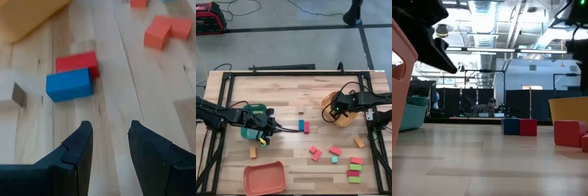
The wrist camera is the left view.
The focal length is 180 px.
**Distance, please: fingertips to the red block located at (76,61).**
16.5 cm

**Question for the scene: gripper goes 30 cm ahead in its facing direction — is the blue block located at (69,84) still beyond it? (yes/no)**
No

**Align with the blue block located at (69,84): left or right?**
Left

